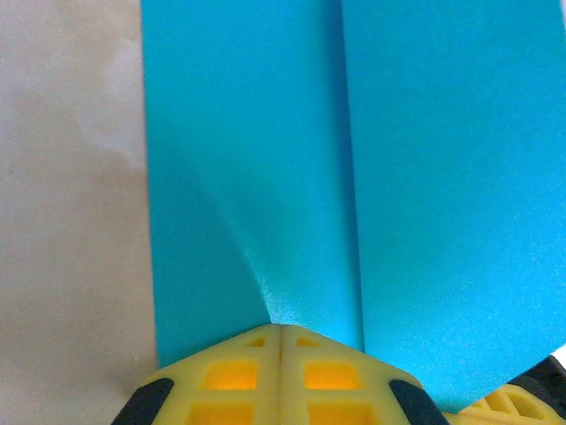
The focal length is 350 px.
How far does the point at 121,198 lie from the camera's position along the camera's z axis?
0.060 metres

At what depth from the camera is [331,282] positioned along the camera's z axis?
0.287 ft

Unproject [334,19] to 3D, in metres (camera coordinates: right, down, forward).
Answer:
(0.011, -0.038, 0.067)

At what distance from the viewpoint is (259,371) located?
6.8 cm

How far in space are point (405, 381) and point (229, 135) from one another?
0.184 ft

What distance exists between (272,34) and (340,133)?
2.5 cm

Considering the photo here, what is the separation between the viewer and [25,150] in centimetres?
5.0

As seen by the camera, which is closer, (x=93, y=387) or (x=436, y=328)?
(x=93, y=387)

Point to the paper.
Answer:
(398, 177)

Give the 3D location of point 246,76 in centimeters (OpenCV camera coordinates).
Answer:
(-0.6, -2.5, 6.4)

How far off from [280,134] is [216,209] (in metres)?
0.020

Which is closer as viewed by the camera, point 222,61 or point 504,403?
point 222,61

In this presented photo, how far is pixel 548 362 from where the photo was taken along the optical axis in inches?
6.33

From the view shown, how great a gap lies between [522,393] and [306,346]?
0.375 ft

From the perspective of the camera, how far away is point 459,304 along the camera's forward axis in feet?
0.295

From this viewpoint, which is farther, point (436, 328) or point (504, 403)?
point (504, 403)

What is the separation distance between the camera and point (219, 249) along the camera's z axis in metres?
0.073

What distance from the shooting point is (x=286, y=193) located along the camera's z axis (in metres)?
0.075
